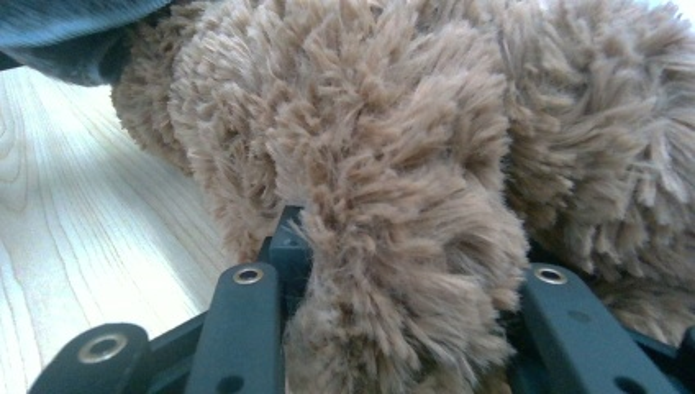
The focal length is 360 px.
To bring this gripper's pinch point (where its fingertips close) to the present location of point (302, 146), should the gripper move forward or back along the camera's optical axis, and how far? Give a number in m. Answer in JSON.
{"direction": "back", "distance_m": 0.035}

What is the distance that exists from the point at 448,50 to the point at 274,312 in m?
0.06

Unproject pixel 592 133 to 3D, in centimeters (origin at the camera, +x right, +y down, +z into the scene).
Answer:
(5.2, -1.3, 7.4)

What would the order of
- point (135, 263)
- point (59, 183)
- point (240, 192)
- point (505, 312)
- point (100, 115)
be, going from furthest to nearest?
1. point (100, 115)
2. point (59, 183)
3. point (135, 263)
4. point (240, 192)
5. point (505, 312)

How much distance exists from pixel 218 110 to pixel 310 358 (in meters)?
0.07

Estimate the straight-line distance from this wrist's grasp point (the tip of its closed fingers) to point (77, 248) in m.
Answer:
0.17

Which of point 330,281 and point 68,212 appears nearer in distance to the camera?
point 330,281

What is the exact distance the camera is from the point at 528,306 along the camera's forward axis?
0.214ft

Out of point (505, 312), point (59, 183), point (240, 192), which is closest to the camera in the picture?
point (505, 312)

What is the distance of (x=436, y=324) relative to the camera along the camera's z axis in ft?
0.21

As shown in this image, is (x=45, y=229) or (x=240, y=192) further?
(x=45, y=229)

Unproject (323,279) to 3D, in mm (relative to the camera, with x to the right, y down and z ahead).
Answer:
(-4, 16, 70)

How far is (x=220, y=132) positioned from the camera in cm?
10.2

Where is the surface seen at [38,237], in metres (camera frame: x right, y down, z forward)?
(-0.173, 0.022, 0.199)

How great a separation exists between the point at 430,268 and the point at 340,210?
0.02 meters

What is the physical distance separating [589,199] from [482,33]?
43mm

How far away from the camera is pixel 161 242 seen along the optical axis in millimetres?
192

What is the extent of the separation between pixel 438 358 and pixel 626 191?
54mm

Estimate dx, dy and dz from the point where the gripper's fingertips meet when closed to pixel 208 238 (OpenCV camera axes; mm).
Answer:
(-83, 14, 80)

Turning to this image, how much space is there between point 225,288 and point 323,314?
0.064 feet

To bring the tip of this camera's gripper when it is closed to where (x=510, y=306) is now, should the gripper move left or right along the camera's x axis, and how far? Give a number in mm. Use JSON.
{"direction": "right", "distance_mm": 22}

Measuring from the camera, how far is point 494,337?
0.07m

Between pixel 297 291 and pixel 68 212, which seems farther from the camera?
pixel 68 212

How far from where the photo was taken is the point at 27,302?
0.17 meters

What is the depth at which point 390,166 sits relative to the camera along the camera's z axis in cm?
7.0

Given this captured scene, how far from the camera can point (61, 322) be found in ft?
0.51

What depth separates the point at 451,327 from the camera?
0.07 metres
